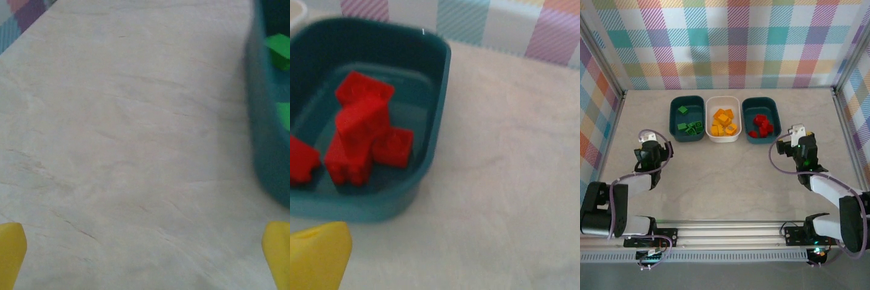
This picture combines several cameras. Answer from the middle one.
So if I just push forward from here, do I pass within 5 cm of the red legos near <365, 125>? no
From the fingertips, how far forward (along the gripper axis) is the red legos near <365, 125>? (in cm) Still 12.0 cm.
